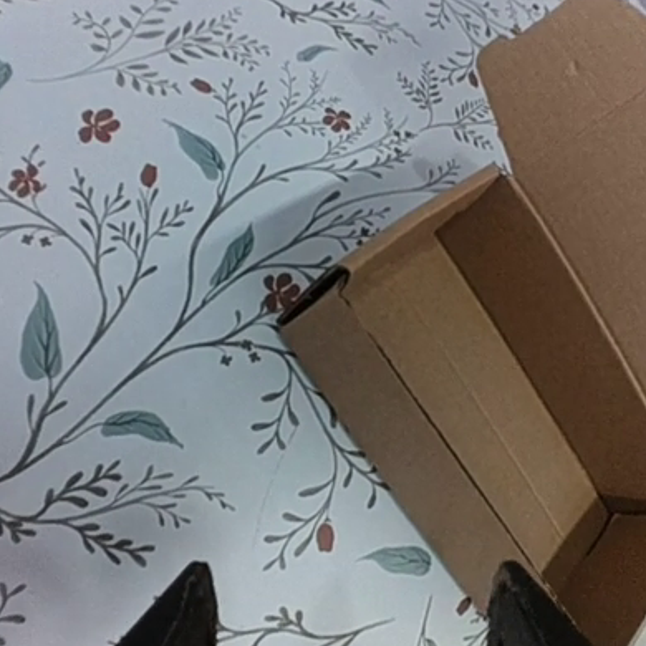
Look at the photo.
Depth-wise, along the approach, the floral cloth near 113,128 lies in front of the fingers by 0.145 metres.
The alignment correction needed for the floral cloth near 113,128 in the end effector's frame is 0.093 metres to the left and 0.064 metres up.
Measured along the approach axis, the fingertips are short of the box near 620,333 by 0.126 metres.
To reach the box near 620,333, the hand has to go right.
